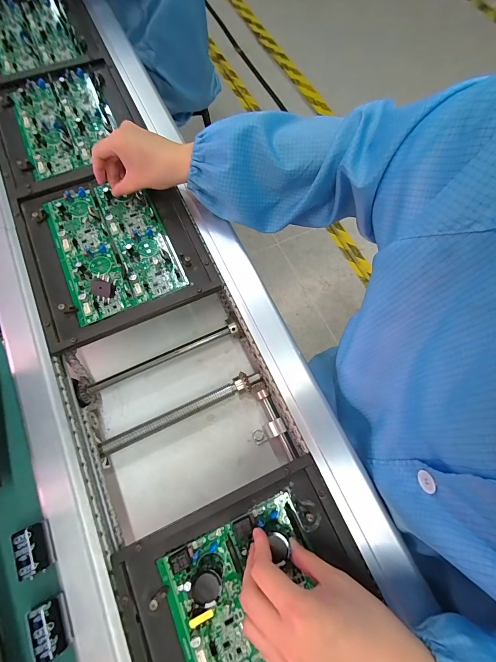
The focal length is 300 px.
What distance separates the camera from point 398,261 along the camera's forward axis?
0.877ft

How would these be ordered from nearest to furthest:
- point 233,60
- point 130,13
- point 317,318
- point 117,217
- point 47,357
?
point 47,357 < point 117,217 < point 130,13 < point 317,318 < point 233,60

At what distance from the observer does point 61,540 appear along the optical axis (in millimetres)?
310

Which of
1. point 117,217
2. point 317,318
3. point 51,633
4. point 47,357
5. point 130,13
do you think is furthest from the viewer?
point 317,318

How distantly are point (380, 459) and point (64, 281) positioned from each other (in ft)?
1.519

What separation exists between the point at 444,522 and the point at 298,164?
402 millimetres

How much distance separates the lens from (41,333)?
39.5 cm

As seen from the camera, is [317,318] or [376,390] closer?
[376,390]

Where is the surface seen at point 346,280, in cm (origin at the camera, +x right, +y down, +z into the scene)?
(41.9, -21.6, 129.0)

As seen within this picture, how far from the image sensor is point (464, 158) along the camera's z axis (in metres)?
0.232

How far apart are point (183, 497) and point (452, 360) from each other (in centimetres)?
37.9

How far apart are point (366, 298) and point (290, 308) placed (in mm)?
942

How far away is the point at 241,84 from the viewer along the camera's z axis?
1.622 meters

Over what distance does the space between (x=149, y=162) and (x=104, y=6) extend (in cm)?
50.1

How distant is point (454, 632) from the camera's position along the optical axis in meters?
0.227

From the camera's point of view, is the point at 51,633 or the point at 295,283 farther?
the point at 295,283

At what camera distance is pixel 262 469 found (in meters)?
0.444

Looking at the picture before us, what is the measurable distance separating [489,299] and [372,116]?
0.282 metres

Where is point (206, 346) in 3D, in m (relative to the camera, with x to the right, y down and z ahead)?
(-0.068, 0.026, 0.500)

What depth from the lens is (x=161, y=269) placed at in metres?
0.427

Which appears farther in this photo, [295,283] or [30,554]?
[295,283]

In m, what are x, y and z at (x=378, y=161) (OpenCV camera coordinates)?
(0.142, -0.184, 0.329)

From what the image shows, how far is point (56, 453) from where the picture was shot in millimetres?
346
